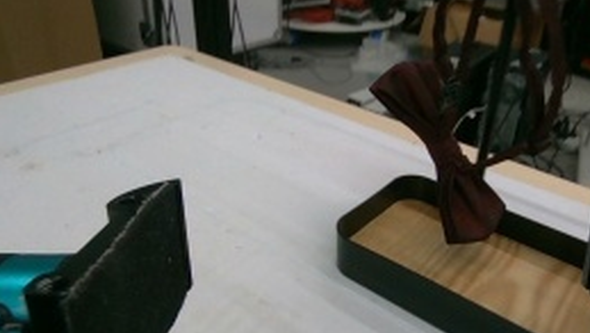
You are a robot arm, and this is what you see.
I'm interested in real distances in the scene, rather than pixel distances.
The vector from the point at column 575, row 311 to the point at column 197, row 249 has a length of 238 millimeters.
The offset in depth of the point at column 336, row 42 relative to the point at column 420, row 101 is 2755 millimeters.
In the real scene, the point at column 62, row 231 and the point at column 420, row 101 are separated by 259 millimeters, point to point.
